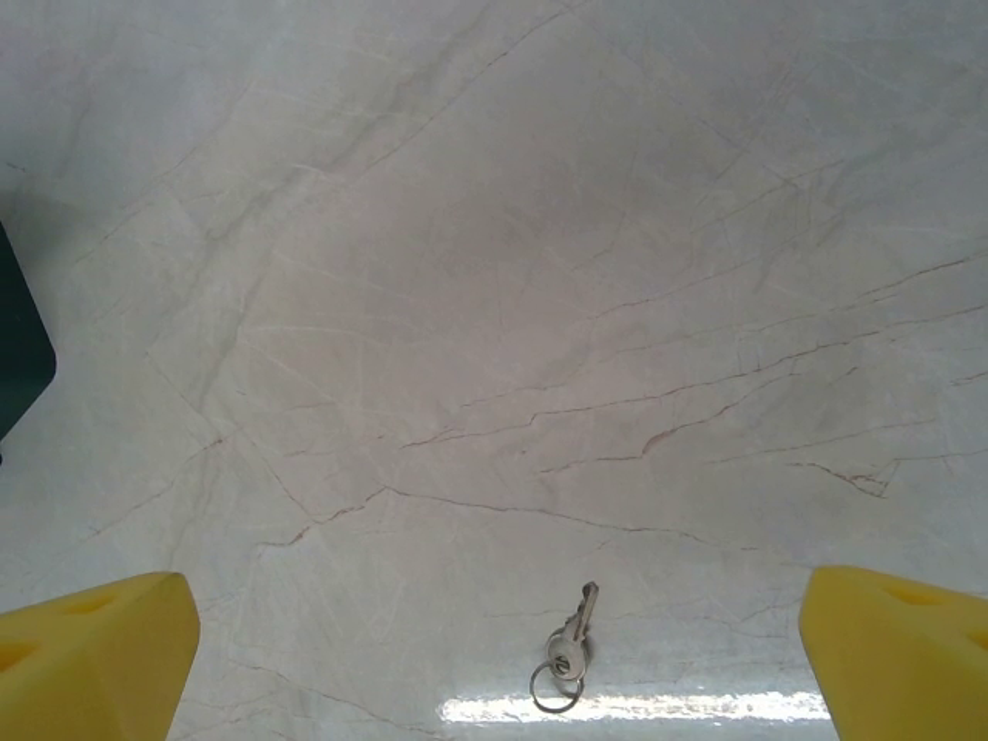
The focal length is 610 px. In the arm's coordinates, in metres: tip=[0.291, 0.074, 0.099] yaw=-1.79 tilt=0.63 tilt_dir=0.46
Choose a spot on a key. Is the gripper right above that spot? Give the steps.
Key: at (568, 646)
Going straight down, the gripper lands at: (627, 499)
Offset right in the picture ≈ -0.018 m
Offset up in the picture ≈ -0.046 m
Picture right, in the arm's axes = (cos(yaw), sin(yaw)) = (cos(-1.79), sin(-1.79)) = (-0.217, -0.976)
Picture up, in the arm's axes = (-sin(yaw), cos(yaw)) = (0.976, -0.217)
Move = offset right × picture right + offset up × picture up = -0.018 × (-0.217, -0.976) + (-0.046) × (0.976, -0.217) = (-0.041, 0.028) m
Target = tip + move = (0.291, 0.074) + (-0.041, 0.028) = (0.250, 0.102) m
Distance to move = √((-0.041)² + 0.028²) = 0.050 m
Lined up (within 0.02 m)? 0.050 ≥ 0.02, so no
